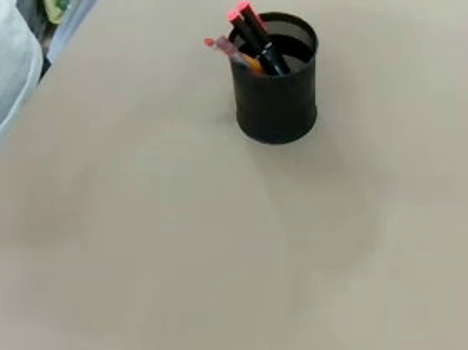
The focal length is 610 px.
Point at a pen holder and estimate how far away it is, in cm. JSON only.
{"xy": [275, 104], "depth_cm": 54.1}
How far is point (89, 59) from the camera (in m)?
0.69
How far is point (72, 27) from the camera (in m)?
1.85
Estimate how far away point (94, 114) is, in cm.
64.8
